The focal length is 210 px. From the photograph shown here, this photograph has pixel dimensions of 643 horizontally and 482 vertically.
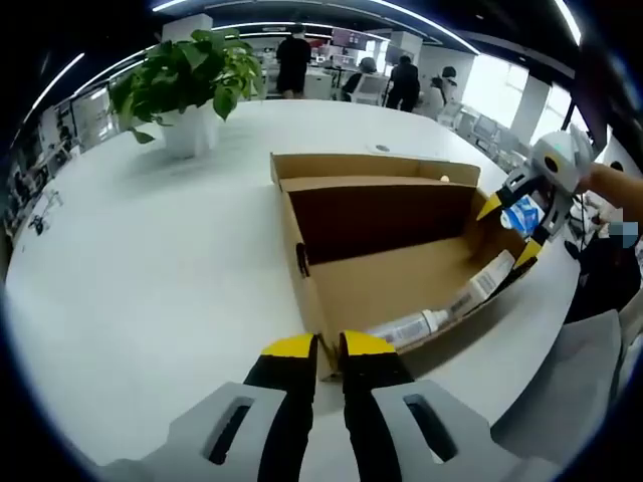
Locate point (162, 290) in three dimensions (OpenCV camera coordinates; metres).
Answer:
(-0.195, 0.060, 0.186)

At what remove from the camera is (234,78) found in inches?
13.37

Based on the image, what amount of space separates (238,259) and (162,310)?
0.376ft

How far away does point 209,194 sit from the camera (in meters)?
0.307

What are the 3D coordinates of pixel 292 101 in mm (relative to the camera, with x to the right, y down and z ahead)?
(-163, -613, 795)

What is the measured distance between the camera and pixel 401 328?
0.173 m

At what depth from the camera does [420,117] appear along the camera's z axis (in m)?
0.981

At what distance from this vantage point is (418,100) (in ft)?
8.378

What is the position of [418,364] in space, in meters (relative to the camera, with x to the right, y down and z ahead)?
(0.091, 0.127, 0.176)

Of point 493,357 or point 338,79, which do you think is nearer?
point 493,357

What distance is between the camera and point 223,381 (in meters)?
0.142

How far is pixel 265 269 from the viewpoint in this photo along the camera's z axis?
0.231 meters

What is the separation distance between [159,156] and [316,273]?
52.9 centimetres

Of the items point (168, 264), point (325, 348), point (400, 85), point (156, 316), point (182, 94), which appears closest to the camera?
point (325, 348)

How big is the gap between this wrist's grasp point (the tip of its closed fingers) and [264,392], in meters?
0.072

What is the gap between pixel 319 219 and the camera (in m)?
0.219

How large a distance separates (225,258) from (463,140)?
3.862 feet

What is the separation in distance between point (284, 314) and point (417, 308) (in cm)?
14.4

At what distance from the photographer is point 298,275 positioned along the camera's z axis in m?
0.159

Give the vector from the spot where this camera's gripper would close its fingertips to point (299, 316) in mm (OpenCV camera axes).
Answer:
(-27, 27, 75)

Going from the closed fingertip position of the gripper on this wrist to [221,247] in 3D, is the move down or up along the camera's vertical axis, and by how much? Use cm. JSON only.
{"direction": "up", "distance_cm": 4.0}

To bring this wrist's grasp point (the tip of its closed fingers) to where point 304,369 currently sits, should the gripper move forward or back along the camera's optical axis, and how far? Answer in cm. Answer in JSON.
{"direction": "back", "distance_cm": 5.1}

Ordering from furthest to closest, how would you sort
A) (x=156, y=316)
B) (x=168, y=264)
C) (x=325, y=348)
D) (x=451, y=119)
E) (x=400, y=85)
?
1. (x=451, y=119)
2. (x=400, y=85)
3. (x=168, y=264)
4. (x=156, y=316)
5. (x=325, y=348)

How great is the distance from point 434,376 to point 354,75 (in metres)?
2.782

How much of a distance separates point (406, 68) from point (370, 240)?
3.232 m

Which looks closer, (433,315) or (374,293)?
(433,315)

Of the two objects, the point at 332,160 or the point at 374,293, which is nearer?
the point at 374,293
